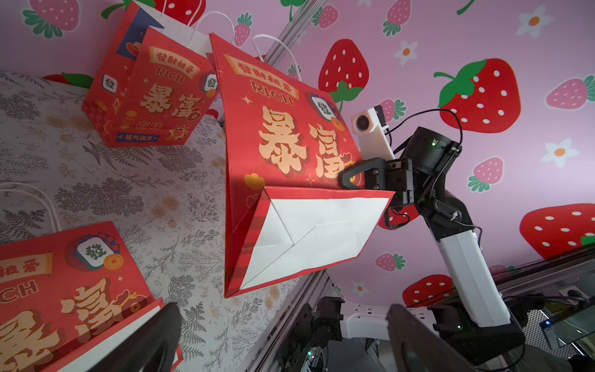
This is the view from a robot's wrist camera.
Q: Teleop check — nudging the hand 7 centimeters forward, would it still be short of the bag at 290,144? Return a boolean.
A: true
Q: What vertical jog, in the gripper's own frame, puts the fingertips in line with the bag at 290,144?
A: up: 3.1 centimeters
